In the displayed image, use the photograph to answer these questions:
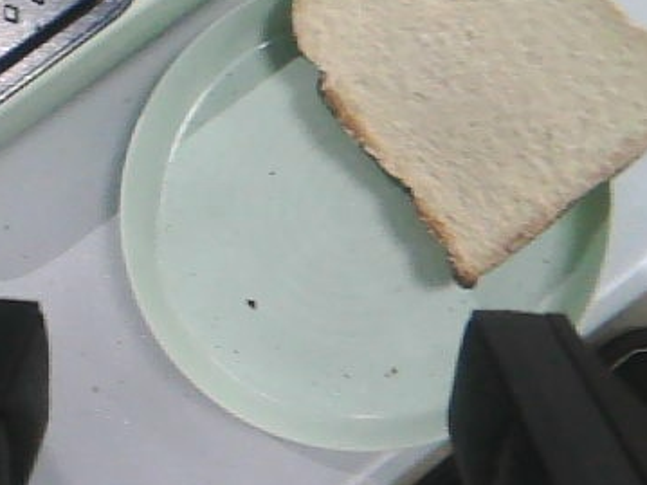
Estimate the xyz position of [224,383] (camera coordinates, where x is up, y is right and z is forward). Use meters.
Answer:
(-0.053, -0.038, 0.341)

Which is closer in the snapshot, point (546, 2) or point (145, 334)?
point (546, 2)

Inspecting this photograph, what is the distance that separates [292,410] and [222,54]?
143 mm

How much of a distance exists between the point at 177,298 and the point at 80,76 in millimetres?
95

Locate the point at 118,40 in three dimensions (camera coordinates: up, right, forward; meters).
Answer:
(0.075, -0.076, 0.318)

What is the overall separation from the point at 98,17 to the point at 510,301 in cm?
18.8

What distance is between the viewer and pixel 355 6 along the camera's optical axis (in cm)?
33.1

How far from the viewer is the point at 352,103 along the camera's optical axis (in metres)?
0.33

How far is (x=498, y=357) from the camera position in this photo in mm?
102

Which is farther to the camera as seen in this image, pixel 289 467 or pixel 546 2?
pixel 289 467

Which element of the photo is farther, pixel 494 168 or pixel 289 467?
pixel 289 467

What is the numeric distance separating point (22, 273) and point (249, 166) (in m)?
0.10

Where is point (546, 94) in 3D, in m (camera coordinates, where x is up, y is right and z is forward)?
(0.054, 0.081, 0.325)

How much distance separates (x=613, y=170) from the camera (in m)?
0.32

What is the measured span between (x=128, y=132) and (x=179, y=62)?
40 mm

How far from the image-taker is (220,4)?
1.205ft

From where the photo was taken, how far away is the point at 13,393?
0.10 metres

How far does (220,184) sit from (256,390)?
0.08 meters

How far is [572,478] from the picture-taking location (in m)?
0.08

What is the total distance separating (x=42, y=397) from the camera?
11.3cm

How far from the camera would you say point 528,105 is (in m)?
0.33
